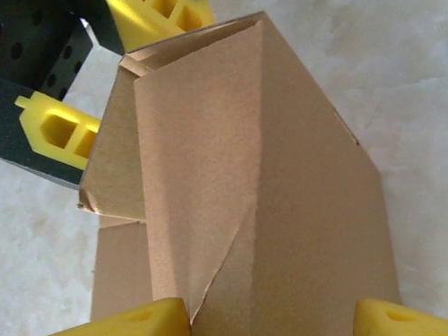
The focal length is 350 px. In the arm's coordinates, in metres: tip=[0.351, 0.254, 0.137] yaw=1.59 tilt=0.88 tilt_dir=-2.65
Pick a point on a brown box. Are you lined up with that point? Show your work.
Brown box: pixel (264, 230)
Going straight down, the gripper lands at: (270, 316)
Gap right in the image ≈ 0.006 m
Gap up in the image ≈ 0.021 m
Image right, in the arm's axes = (cos(yaw), sin(yaw)) = (cos(1.59), sin(1.59)) = (-0.019, 1.000)
Image up, in the arm's axes = (-sin(yaw), cos(yaw)) = (-1.000, -0.019)
Move = gap right * image right + gap up * image up = 0.006 * (-0.019, 1.000) + 0.021 * (-1.000, -0.019) = (-0.021, 0.006) m
Goal = tip + move = (0.351, 0.254) + (-0.021, 0.006) = (0.330, 0.260) m
Length of the move = sqrt((-0.021)^2 + 0.006^2) = 0.022 m
Lined up (within 0.02 m)? 0.022 >= 0.02, so no
